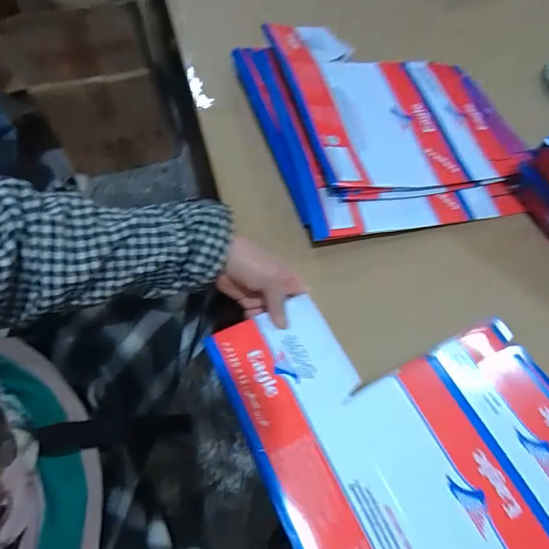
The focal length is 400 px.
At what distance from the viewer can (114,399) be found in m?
0.431

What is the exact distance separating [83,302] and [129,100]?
1.077 m

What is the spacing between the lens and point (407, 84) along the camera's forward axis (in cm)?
59.3

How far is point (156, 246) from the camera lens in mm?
365

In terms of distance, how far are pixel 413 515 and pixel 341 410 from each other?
0.325ft

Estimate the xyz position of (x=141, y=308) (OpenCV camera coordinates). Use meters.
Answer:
(-0.158, 0.040, 0.480)

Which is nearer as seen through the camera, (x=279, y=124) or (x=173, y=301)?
(x=173, y=301)

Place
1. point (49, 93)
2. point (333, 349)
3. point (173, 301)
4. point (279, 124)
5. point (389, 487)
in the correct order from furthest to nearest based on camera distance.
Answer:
1. point (49, 93)
2. point (279, 124)
3. point (173, 301)
4. point (333, 349)
5. point (389, 487)

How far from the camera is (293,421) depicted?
1.173 ft

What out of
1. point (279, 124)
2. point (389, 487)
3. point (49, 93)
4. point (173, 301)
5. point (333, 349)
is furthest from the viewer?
point (49, 93)

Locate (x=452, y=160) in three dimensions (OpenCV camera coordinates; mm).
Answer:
(238, -152, 534)

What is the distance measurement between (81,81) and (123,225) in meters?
1.068

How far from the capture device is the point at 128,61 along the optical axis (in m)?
1.187

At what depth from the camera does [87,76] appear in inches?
46.73

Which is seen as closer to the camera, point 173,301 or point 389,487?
point 389,487

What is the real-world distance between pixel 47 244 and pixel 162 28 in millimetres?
1416

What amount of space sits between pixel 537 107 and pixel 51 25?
1.247 metres

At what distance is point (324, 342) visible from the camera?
39.7 cm

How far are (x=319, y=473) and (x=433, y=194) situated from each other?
1.176 ft

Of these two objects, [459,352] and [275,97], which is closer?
[459,352]

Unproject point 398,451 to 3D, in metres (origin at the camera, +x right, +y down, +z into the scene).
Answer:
(0.110, 0.157, 0.355)

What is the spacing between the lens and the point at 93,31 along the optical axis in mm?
1158

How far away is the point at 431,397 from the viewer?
0.381 meters
